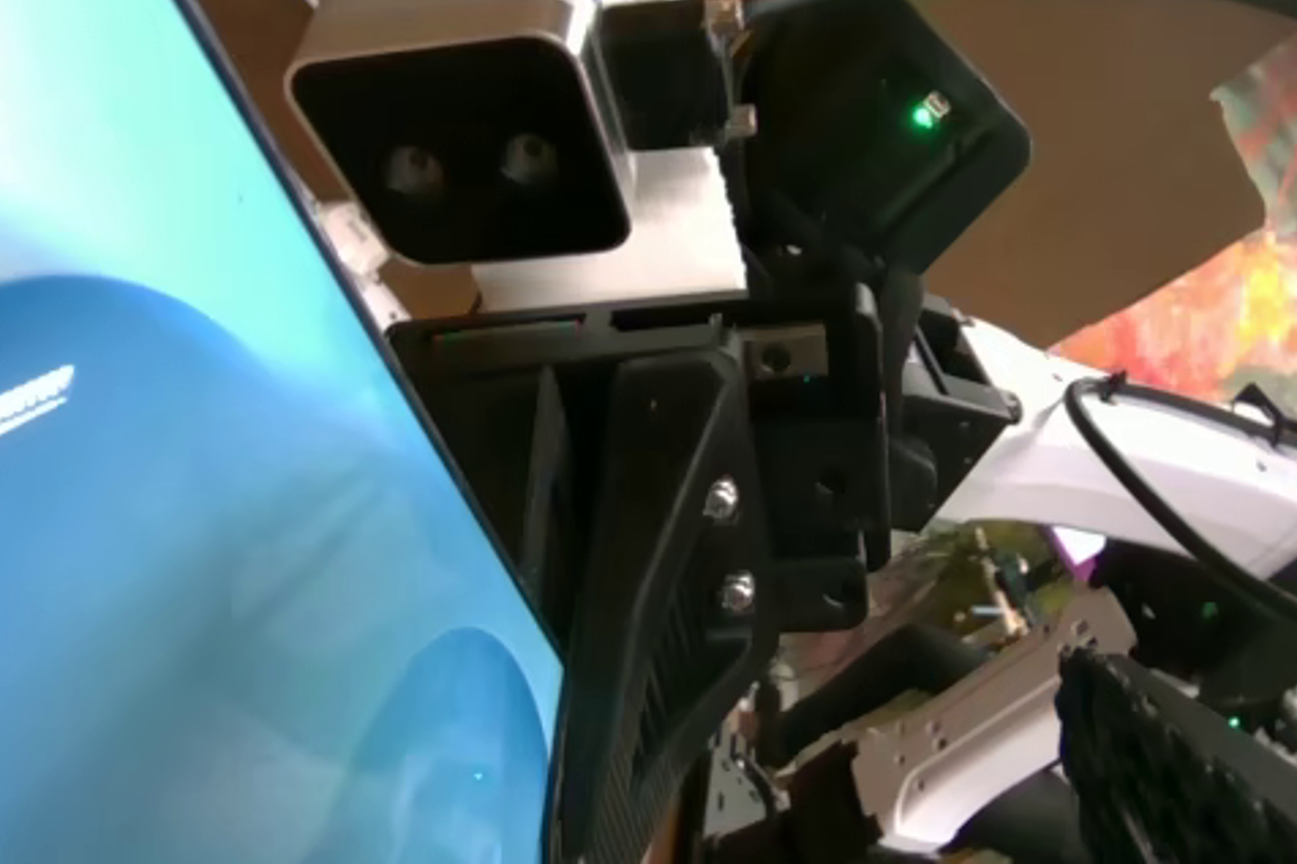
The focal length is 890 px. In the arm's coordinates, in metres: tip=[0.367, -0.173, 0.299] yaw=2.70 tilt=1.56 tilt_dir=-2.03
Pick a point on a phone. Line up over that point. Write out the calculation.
Phone: pixel (224, 663)
Spot straight below the gripper: (555, 790)
Offset right in the picture ≈ -0.045 m
Offset up in the picture ≈ -0.027 m (measured in the arm's xy plane; from this camera angle, the point appears above the landing spot)
Picture right, in the arm's axes = (cos(yaw), sin(yaw)) = (cos(2.70), sin(2.70)) = (-0.904, 0.427)
Picture up, in the arm's axes = (-sin(yaw), cos(yaw)) = (-0.427, -0.904)
Move = offset right · picture right + offset up · picture up = -0.045 · (-0.904, 0.427) + (-0.027) · (-0.427, -0.904) = (0.052, 0.005) m
Target = tip + move = (0.367, -0.173) + (0.052, 0.005) = (0.419, -0.168) m
Length of the move = √(0.052² + 0.005²) = 0.052 m
Already lined up (within 0.02 m)? 0.052 ≥ 0.02, so no
